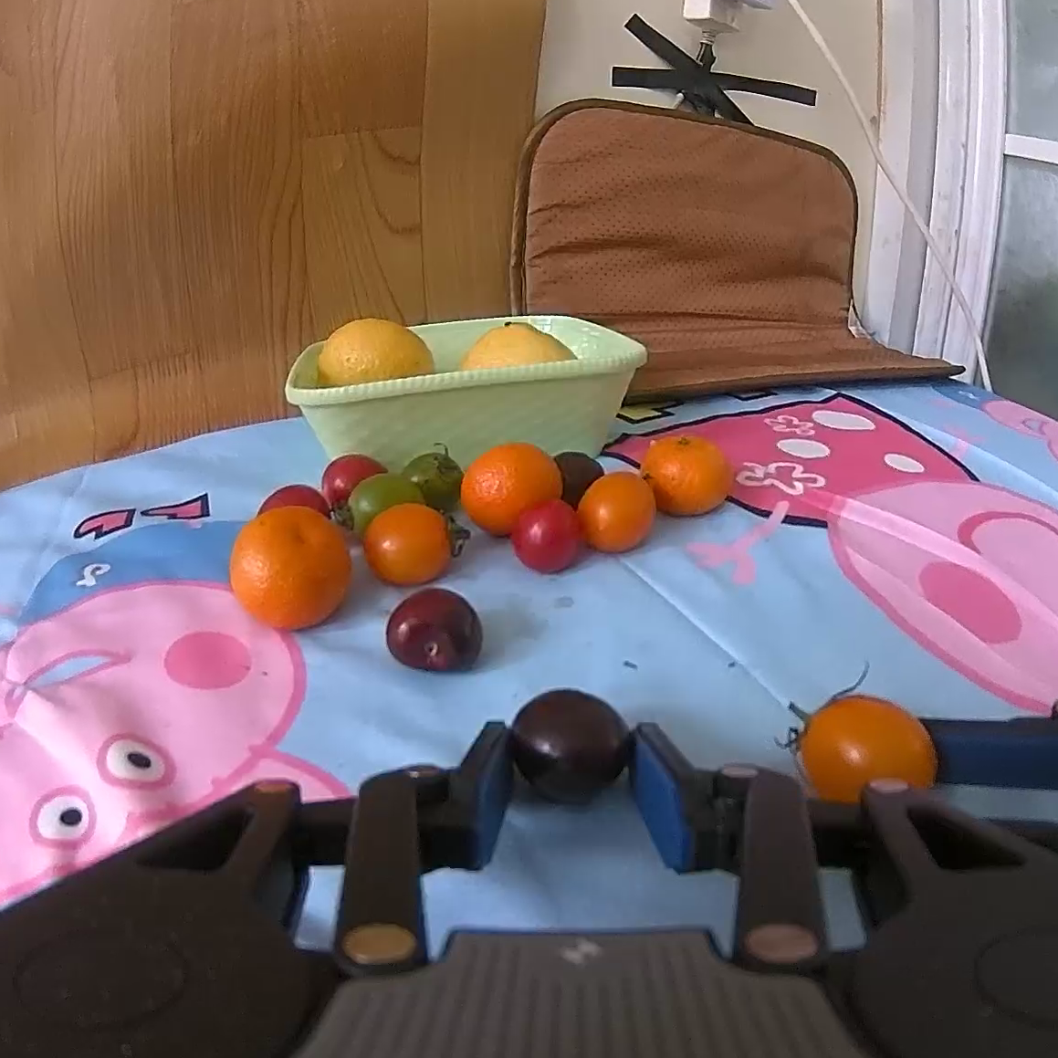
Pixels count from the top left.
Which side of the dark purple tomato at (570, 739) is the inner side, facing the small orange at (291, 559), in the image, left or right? left
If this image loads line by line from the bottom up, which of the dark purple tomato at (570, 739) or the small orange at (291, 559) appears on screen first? the dark purple tomato
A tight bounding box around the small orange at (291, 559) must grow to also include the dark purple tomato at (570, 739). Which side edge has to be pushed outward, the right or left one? right
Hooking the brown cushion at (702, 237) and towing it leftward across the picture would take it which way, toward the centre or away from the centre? toward the centre
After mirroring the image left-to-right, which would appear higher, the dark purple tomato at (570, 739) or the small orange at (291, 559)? the small orange
